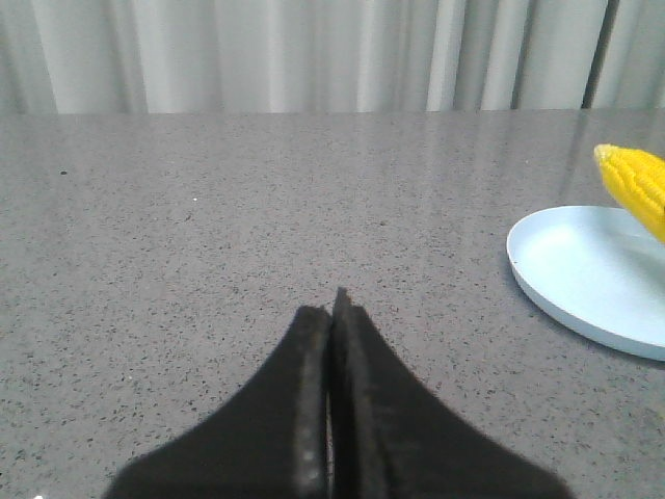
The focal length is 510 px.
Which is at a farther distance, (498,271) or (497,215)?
(497,215)

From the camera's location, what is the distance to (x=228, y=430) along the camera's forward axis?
69 mm

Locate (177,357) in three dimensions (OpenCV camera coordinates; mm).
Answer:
(-98, 82, 321)

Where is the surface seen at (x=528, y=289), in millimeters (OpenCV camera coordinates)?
(139, 45, 364)

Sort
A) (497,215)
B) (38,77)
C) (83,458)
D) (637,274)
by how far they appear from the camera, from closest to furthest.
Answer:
1. (83,458)
2. (637,274)
3. (497,215)
4. (38,77)

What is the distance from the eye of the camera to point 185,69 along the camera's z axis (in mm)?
716

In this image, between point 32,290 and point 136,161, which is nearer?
point 32,290

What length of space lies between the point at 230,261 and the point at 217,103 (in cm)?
40.4

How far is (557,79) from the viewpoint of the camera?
77.9 centimetres

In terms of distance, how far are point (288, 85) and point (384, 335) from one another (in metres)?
0.495

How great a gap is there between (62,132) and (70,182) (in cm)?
16.3

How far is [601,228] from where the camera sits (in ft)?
1.473

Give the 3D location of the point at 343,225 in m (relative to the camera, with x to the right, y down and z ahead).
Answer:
(0.009, -0.001, 0.467)

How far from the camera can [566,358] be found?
32.5 centimetres

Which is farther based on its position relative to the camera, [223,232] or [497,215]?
[497,215]

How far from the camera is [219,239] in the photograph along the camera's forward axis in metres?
0.442

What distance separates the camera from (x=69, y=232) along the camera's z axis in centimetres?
45.0

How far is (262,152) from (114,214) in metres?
0.199

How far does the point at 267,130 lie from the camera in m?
0.686

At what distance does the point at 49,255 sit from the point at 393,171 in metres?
0.349

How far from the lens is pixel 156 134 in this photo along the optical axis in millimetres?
664

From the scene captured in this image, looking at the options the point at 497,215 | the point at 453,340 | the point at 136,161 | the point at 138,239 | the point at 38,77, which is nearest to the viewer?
the point at 453,340

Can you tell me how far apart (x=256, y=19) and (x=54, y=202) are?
0.364 m
